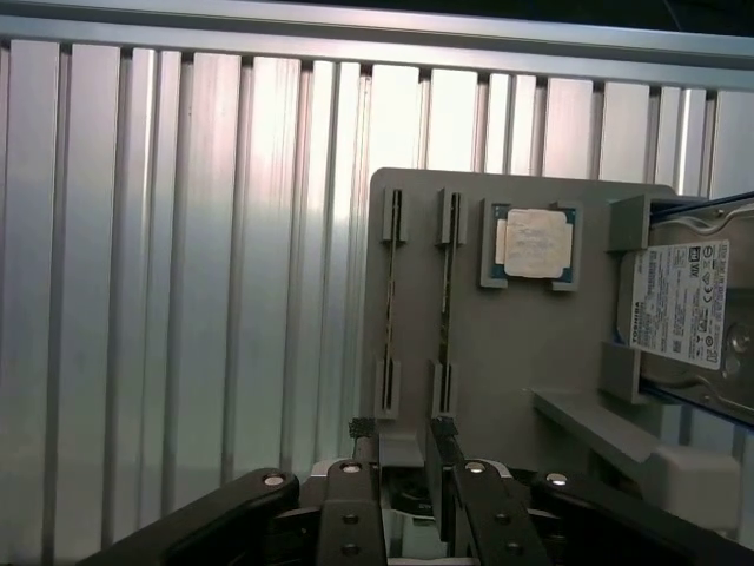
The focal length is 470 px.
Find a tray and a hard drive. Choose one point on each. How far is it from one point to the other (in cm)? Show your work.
Tray: pixel (518, 355), depth ~ 30.9 cm
Hard drive: pixel (689, 311), depth ~ 23.7 cm
Offset across the image ~ 7.4 cm
Depth offset = 30.9 - 23.7 = 7.2 cm
Total distance = sqrt(offset across the image**2 + depth offset**2) = sqrt(7.4**2 + 7.2**2) = 10.3 cm
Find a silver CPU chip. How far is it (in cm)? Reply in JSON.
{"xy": [533, 242], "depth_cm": 29.5}
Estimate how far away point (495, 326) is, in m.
0.31
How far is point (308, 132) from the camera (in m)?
0.31
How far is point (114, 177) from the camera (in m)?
0.31
